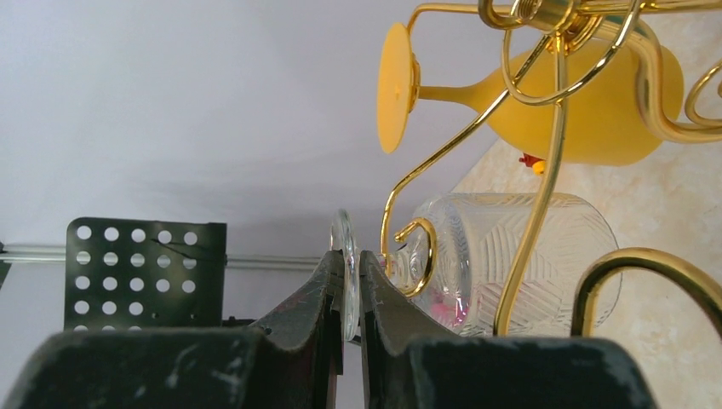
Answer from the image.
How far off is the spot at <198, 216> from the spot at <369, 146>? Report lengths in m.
Estimated: 0.418 m.
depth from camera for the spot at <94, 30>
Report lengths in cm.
Roughly 43.4 cm.
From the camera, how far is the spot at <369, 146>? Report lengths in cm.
Looks like 65.2 cm.
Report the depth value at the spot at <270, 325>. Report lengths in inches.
3.0 in, roughly.
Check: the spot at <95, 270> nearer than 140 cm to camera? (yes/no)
yes
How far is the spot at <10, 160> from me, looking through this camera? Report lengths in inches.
Roughly 24.0 in from the viewpoint.
